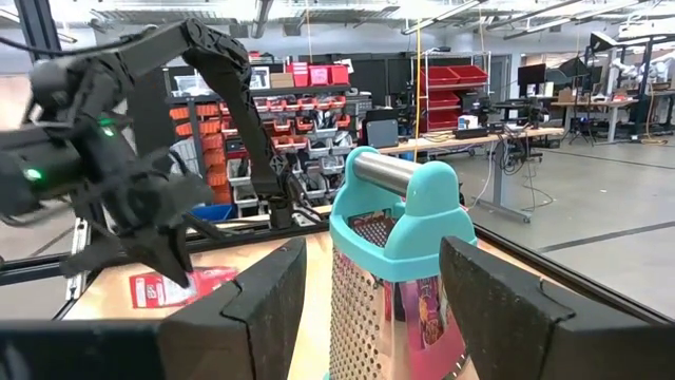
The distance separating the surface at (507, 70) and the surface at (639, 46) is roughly 174 cm.
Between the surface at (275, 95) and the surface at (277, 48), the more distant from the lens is the surface at (277, 48).
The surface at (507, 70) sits 514 cm from the camera.
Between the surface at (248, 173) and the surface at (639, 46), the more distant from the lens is the surface at (639, 46).
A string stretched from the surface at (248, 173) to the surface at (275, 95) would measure 61 cm.
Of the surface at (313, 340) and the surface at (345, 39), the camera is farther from the surface at (345, 39).
